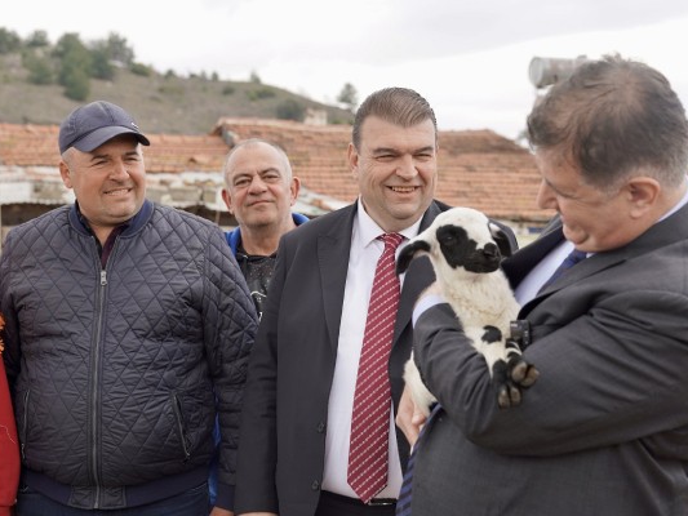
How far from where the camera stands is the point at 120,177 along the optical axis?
120 inches

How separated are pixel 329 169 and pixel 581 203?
1373 cm

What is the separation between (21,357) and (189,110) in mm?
61002

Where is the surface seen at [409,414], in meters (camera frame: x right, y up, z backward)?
(0.19, -0.44, -2.36)

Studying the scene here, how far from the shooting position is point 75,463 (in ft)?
9.24

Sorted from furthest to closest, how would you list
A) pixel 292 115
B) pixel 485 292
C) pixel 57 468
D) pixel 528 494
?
pixel 292 115, pixel 57 468, pixel 485 292, pixel 528 494

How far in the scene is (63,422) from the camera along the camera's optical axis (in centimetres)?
283

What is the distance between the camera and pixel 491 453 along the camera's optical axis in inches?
72.7

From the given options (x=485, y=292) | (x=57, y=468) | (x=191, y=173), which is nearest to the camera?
(x=485, y=292)

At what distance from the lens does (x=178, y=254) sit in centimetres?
306

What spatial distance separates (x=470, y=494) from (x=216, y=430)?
1.78 m

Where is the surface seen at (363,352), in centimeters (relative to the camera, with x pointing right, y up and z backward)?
(6, -31, -275)

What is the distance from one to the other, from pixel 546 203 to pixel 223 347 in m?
1.60

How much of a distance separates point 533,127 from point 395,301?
1.12m

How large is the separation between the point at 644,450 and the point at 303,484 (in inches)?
51.4

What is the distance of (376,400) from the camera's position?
270 cm

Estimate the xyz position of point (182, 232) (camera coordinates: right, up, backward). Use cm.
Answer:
(-61, 10, -314)

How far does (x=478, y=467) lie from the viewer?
1.86 m

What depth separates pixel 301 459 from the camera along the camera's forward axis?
2.76 meters

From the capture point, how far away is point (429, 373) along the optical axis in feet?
6.25

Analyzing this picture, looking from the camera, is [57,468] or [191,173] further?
[191,173]

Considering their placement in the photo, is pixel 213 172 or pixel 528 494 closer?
pixel 528 494

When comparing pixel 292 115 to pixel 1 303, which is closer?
pixel 1 303
